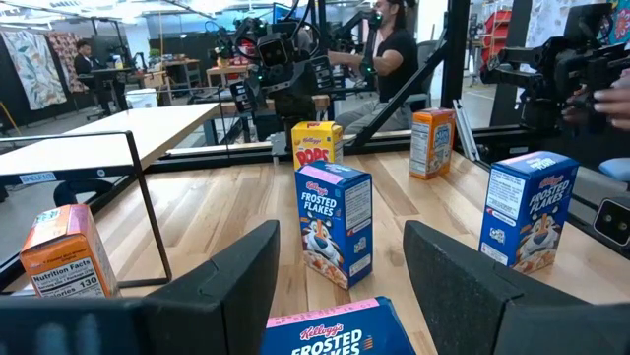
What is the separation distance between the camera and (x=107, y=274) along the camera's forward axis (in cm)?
28.0

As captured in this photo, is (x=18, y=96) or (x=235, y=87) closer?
(x=235, y=87)

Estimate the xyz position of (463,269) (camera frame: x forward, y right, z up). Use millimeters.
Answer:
(71, 32, -20)

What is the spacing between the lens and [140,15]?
378.0 cm

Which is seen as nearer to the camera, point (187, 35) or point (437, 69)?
point (437, 69)

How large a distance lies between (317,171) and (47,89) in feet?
15.423

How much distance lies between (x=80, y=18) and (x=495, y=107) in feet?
15.872

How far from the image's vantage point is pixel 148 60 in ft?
12.589

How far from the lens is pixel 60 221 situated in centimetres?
25.5

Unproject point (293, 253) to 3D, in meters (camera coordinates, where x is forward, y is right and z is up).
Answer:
(0.409, -0.030, -0.094)

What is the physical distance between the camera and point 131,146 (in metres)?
0.311

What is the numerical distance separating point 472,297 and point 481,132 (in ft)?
2.678

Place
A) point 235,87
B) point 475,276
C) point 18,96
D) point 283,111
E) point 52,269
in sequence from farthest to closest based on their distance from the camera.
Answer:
point 18,96, point 283,111, point 235,87, point 52,269, point 475,276

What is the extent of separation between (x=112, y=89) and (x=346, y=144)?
3.897 meters

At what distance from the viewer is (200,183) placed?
657 mm

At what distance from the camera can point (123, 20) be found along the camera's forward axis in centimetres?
379.6

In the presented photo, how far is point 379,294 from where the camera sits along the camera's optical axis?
333 millimetres

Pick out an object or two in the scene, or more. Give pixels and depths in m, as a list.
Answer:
- blue box [340,333]: 0.136 m
